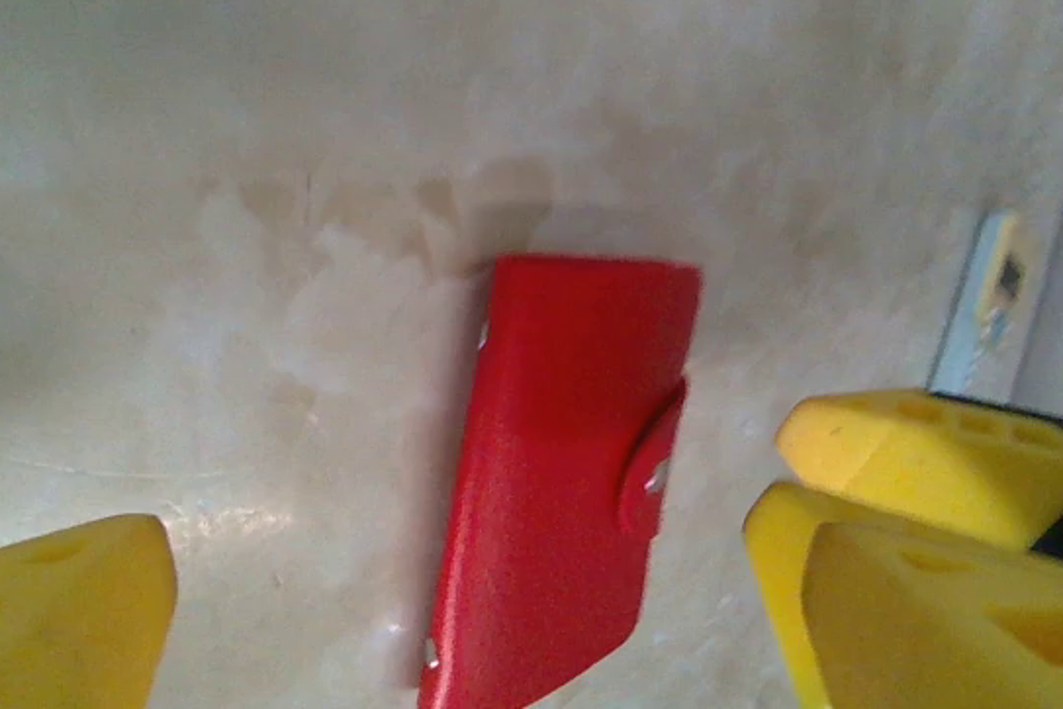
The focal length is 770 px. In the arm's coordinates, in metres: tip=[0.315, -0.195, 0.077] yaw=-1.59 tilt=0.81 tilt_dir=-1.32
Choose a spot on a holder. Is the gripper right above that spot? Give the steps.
Holder: at (554, 508)
Spot straight below the gripper: (245, 411)
Offset right in the picture: about 0.065 m
Offset up in the picture: about -0.039 m
Picture right, in the arm's axes = (cos(yaw), sin(yaw)) = (cos(-1.59), sin(-1.59)) = (-0.019, -1.000)
Picture up, in the arm's axes = (-sin(yaw), cos(yaw)) = (1.000, -0.019)
Move = offset right * picture right + offset up * picture up = 0.065 * (-0.019, -1.000) + (-0.039) * (1.000, -0.019) = (-0.040, -0.064) m
New position = tip + move = (0.315, -0.195) + (-0.040, -0.064) = (0.275, -0.259) m
Distance to move = sqrt((-0.040)^2 + (-0.064)^2) = 0.075 m
Lined up (within 0.02 m)? 0.075 >= 0.02, so no
